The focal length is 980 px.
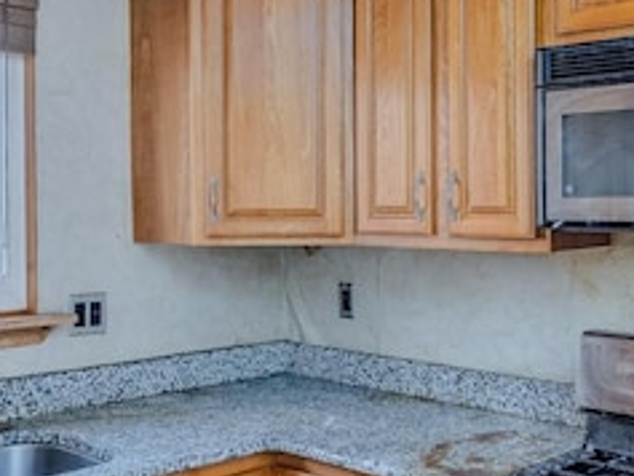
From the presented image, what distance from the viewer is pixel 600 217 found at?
1944 mm

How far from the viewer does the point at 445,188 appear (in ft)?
7.60

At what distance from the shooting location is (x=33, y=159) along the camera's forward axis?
8.56 feet

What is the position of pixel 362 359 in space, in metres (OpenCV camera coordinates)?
(0.14, 0.36, 2.93)

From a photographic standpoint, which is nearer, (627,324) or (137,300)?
(627,324)

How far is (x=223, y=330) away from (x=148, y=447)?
80 centimetres

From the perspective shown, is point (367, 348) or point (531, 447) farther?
point (367, 348)

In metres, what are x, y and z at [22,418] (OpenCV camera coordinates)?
(-0.74, 0.46, 2.55)

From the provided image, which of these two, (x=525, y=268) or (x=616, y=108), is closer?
(x=616, y=108)

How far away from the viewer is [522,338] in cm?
253

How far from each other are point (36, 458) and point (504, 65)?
56.8 inches

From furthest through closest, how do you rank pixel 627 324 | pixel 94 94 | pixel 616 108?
pixel 94 94
pixel 627 324
pixel 616 108

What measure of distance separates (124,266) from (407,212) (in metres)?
0.87

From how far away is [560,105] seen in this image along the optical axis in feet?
6.60

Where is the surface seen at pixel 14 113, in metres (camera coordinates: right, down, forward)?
(-0.78, -0.32, 2.59)

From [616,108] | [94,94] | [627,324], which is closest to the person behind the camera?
[616,108]

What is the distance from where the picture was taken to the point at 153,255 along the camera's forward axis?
2861mm

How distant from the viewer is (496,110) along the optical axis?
2.19 meters

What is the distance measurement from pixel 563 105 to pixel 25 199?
1.41 meters

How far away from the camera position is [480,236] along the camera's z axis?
2.24 metres

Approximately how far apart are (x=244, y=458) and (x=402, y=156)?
32.2 inches

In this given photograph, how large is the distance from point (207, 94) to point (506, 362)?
3.46 ft

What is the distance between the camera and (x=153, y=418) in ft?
8.40
